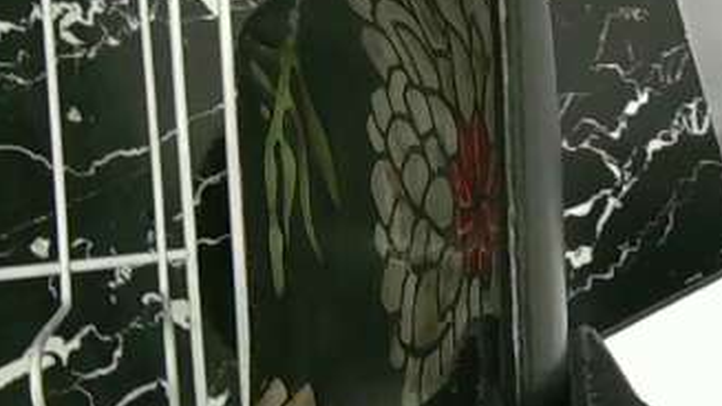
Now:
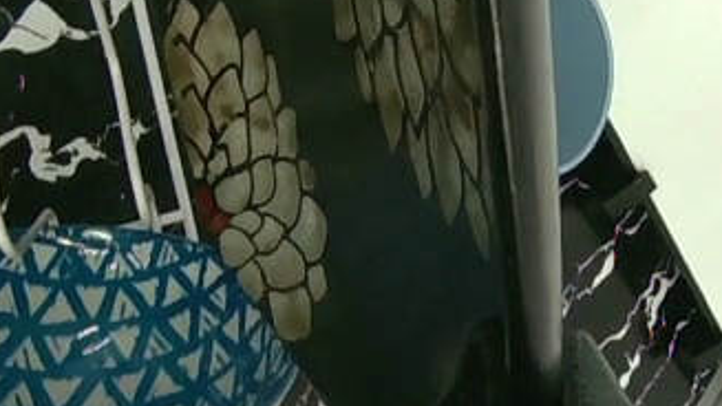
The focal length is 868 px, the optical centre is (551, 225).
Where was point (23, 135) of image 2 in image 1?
out of view
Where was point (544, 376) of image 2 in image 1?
on the gripper
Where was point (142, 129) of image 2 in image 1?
out of view
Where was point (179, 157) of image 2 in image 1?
out of view
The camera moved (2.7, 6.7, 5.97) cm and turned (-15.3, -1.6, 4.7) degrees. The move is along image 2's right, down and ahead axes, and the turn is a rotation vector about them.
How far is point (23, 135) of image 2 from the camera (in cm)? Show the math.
In image 1: out of view, so can't triangulate
Depth ≈ 28.1 cm
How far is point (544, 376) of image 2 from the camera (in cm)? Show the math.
In image 1: it moves with the camera, so can't triangulate
Depth ≈ 10.8 cm
